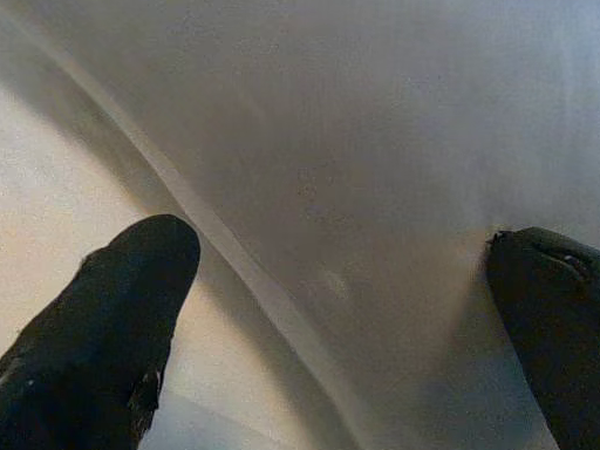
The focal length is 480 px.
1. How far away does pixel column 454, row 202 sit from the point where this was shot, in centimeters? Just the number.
10.3
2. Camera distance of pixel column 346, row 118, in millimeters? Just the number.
102
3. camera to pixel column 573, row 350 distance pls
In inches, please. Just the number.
2.9
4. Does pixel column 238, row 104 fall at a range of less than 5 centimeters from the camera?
no
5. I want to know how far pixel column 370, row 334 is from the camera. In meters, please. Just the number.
0.105
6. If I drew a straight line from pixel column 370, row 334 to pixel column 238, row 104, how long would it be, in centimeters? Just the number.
5.9
